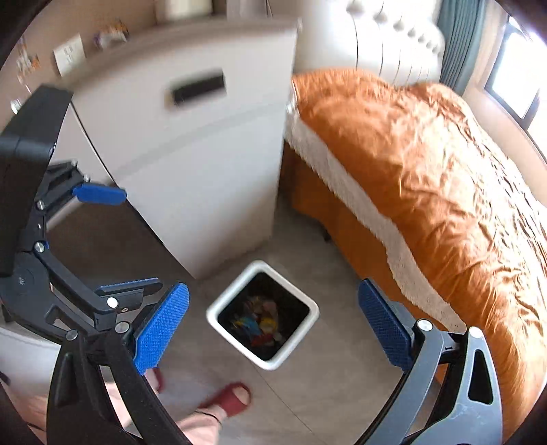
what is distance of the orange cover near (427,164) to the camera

454 millimetres

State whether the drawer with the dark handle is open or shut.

The drawer is shut.

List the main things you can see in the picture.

Bed, white cabinet, small bin, curtain, window, gripper, red shoes

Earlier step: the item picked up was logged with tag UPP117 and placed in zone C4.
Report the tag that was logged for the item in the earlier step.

The item was logged with tag UPP117.

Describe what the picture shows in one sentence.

A gripper with blue-tipped fingers is held over a grey floor between a white cabinet and a bed with an orange patterned cover, with a small white-rimmed bin below.

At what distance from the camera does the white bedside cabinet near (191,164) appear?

325 millimetres

